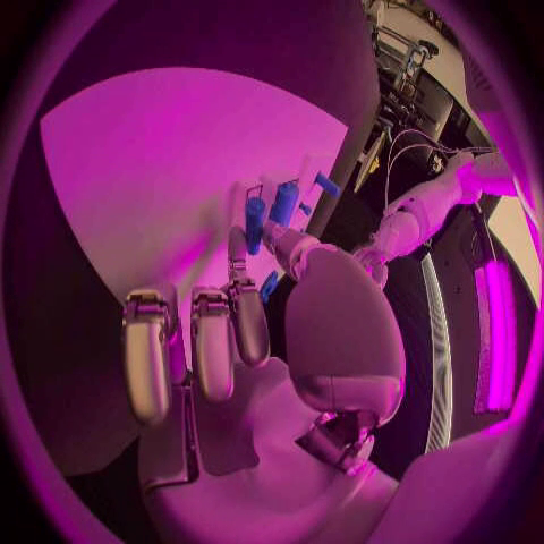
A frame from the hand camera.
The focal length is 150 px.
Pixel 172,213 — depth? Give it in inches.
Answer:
3.3 in
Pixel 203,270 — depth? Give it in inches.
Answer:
5.6 in
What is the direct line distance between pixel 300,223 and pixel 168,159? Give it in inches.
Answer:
10.8 in
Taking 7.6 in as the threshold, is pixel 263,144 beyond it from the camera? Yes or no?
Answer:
No
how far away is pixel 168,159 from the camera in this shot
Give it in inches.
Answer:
2.5 in
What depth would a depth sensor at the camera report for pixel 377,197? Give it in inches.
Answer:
83.0 in
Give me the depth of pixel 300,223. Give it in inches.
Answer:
12.2 in
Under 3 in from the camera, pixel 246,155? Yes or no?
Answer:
No
